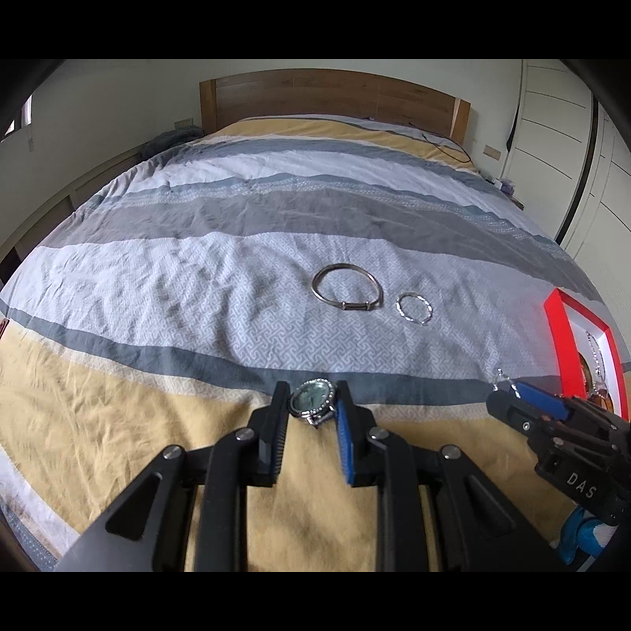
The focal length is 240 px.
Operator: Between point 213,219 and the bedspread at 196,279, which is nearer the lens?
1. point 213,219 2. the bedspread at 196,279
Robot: 2
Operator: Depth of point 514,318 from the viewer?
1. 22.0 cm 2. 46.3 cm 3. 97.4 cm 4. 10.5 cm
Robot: 1
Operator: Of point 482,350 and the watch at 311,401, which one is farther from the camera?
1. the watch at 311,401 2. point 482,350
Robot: 2
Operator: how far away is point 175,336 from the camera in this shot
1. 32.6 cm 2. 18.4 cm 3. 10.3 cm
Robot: 2
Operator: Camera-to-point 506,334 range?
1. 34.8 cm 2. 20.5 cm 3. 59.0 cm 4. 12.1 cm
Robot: 2
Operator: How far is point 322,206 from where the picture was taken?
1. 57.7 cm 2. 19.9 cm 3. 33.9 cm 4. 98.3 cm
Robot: 3
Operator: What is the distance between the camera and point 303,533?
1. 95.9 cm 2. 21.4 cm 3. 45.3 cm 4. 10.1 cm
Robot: 4
